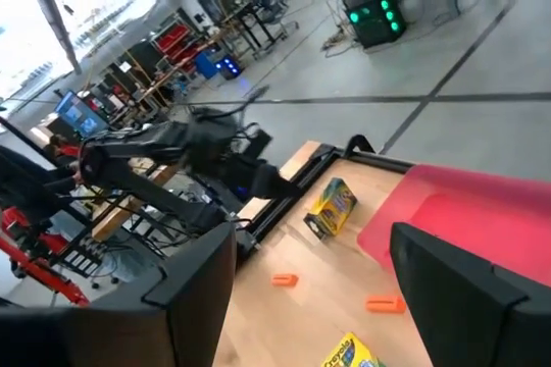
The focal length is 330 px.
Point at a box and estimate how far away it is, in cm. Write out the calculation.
Position in the image: (327, 215)
Endpoints: (315, 234), (347, 187)
Apparent span = sqrt((347 - 315)^2 + (234 - 187)^2) = 57 px
Actual span: about 11.8 cm
Distance = focal length * actual span / apparent span = 330 * 11.8 / 57 = 68.3 cm
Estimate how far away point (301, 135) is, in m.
3.143
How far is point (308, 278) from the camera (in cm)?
63.8
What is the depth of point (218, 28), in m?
5.083
